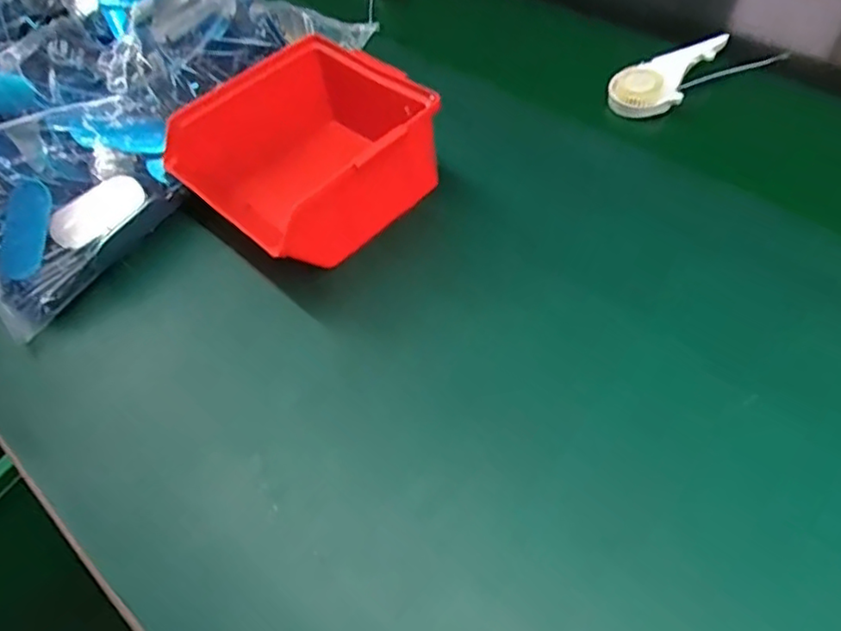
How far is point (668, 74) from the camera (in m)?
0.436
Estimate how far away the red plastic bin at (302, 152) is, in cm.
39.0
